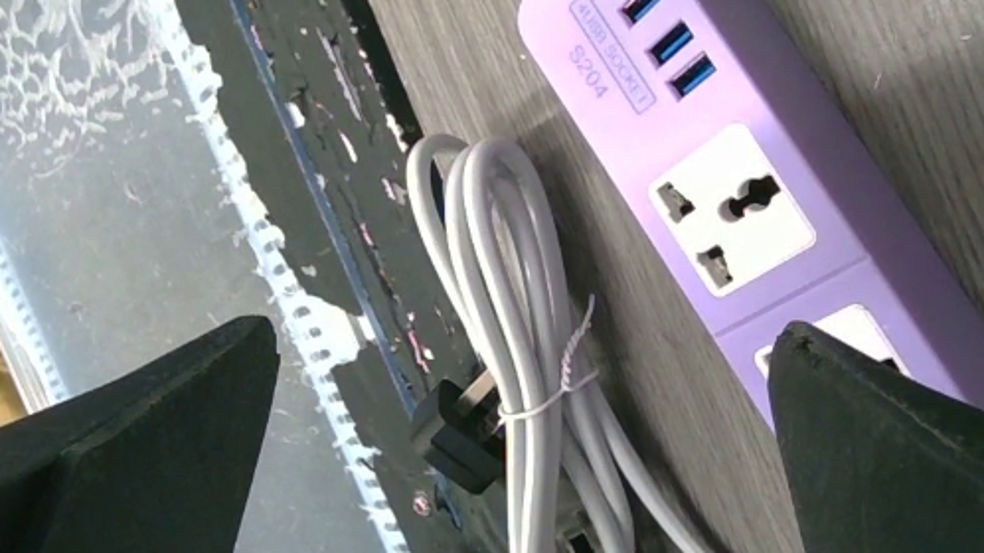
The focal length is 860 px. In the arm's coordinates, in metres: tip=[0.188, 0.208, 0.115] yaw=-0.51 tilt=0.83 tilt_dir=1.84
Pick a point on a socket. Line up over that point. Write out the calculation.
Socket: at (779, 224)
Going straight down, the gripper lands at: (718, 226)
Gap right in the image ≈ 0.015 m
Gap up in the image ≈ 0.004 m
Image right, in the arm's axes = (cos(yaw), sin(yaw)) = (cos(-0.51), sin(-0.51)) = (0.873, -0.488)
Image up, in the arm's axes = (-sin(yaw), cos(yaw)) = (0.488, 0.873)
Move = gap right × image right + gap up × image up = 0.015 × (0.873, -0.488) + 0.004 × (0.488, 0.873) = (0.015, -0.004) m
Target = tip + move = (0.188, 0.208) + (0.015, -0.004) = (0.203, 0.204) m
Distance to move = √(0.015² + (-0.004)²) = 0.016 m
Lined up already (within 0.02 m)? 0.016 < 0.02, so yes
